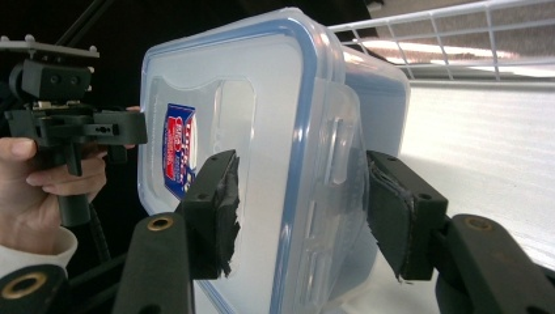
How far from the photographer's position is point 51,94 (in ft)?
0.796

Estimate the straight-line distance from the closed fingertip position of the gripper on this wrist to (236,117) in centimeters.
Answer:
3.4

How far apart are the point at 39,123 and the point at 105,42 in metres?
0.939

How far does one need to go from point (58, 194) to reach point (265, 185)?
0.840 feet

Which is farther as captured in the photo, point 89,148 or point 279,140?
point 89,148

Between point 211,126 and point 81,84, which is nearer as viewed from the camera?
point 211,126

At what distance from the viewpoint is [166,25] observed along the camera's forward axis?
3.620ft

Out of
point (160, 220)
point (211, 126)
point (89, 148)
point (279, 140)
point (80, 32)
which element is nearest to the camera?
point (160, 220)

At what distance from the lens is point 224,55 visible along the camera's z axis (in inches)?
5.01

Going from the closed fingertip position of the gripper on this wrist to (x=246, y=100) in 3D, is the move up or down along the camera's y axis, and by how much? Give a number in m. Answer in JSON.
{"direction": "up", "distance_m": 0.027}

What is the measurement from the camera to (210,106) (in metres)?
0.152

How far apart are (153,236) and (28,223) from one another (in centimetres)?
30.4

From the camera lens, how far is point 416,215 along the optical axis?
0.069 metres

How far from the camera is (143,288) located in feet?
0.150

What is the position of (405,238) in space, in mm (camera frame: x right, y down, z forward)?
(33, 21, 73)

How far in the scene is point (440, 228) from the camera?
0.231ft

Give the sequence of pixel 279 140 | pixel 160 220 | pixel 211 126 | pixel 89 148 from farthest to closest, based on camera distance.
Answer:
1. pixel 89 148
2. pixel 211 126
3. pixel 279 140
4. pixel 160 220

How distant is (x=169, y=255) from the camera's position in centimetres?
5.3

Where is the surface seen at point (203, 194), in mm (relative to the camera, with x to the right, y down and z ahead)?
(-19, 10, 72)

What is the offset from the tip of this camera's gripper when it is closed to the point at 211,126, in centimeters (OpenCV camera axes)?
(-4.3, -2.3, 3.7)

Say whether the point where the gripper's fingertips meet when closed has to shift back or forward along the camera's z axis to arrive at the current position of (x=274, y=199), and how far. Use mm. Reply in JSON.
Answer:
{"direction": "back", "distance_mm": 25}

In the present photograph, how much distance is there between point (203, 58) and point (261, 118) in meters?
0.083

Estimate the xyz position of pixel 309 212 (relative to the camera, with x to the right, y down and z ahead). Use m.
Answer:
(0.009, 0.016, 0.081)

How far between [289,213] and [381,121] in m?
0.064

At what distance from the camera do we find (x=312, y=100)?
0.247 ft

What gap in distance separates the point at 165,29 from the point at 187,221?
4.018 ft
